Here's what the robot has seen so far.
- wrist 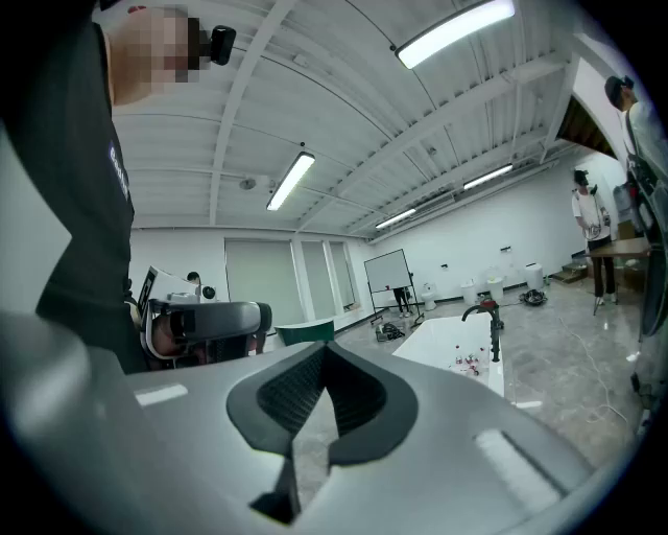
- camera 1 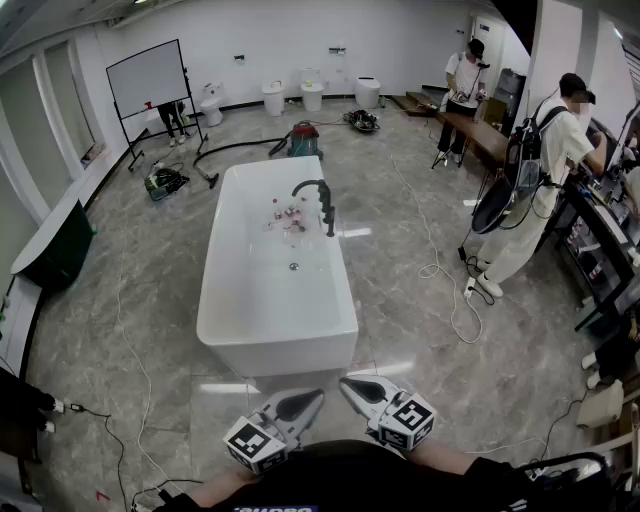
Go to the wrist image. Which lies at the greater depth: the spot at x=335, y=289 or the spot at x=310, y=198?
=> That would be the spot at x=335, y=289.
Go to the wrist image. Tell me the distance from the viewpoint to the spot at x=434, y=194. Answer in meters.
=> The camera is 3.68 metres from the spot at x=434, y=194.
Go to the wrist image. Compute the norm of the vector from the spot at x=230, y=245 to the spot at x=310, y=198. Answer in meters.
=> Approximately 2.05 metres.
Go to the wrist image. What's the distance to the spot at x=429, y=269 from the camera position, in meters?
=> Estimated at 4.68 metres.
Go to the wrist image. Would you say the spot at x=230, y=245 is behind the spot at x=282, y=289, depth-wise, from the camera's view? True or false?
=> False
